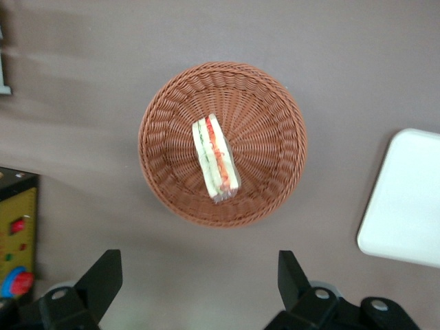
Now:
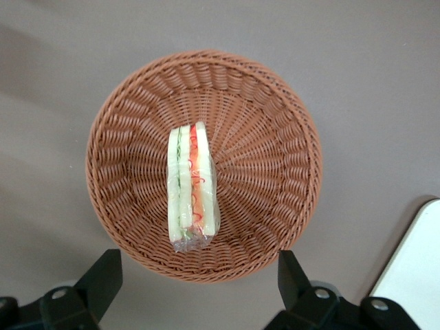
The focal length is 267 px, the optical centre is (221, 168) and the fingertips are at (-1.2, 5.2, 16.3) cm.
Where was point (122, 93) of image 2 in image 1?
[154, 106]
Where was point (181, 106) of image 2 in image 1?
[195, 105]
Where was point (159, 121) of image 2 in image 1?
[181, 119]
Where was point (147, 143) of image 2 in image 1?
[177, 137]
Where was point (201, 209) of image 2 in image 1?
[226, 172]
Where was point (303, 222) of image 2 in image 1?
[300, 169]
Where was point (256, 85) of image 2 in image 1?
[245, 79]
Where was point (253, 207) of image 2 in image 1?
[262, 166]
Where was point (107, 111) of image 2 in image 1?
[147, 121]
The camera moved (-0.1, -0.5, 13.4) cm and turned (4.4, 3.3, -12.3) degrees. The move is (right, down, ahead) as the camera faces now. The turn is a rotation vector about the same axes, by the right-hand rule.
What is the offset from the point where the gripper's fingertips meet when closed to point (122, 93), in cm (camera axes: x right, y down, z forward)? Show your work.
Same point in image 1: (154, 106)
Lens distortion: small
Corrected for the turn = (154, 106) rotated by (-4.4, -3.3, 12.3) degrees = (151, 112)
Parallax in x = 151 - 122 = 29 px
Pixels from centre = 151 - 221 = -70 px
Depth = (focal length * move right - pixels from centre * move ahead) / parallax = (267 * (-0.1) - (-70) * 13.4) / 29 = (-26.7 - (-938)) / 29 = 911.3 / 29 = 31.4 cm
Right of the camera = (x - centre x) * depth / focal length = (122 - 221) * 31.4 / 267 = -11.6 cm
Down from the camera = (y - centre y) * depth / focal length = (93 - 168) * 31.4 / 267 = -8.8 cm
Offset = (right, down, depth) - fingertips = (-11.6, -8.8, 31.4) - (-1.2, 5.2, 16.3) = (-10.4, -14.0, 15.1) cm
Would the fingertips close on that exact spot? no
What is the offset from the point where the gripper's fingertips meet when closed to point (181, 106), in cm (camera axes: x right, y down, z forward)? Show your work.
Same point in image 1: (195, 105)
Lens distortion: small
Corrected for the turn = (195, 105) rotated by (-4.4, -3.3, 12.3) degrees = (192, 120)
Parallax in y = 120 - 106 = 14 px
Pixels from centre = 120 - 168 = -48 px
Depth = (focal length * move down - pixels from centre * move ahead) / parallax = (267 * (-0.5) - (-48) * 13.4) / 14 = (-133.5 - (-643.2)) / 14 = 509.7 / 14 = 36.4 cm
Right of the camera = (x - centre x) * depth / focal length = (181 - 221) * 36.4 / 267 = -5.5 cm
Down from the camera = (y - centre y) * depth / focal length = (106 - 168) * 36.4 / 267 = -8.5 cm
Offset = (right, down, depth) - fingertips = (-5.5, -8.5, 36.4) - (-1.2, 5.2, 16.3) = (-4.3, -13.7, 20.1) cm
Would the fingertips close on that exact spot? no
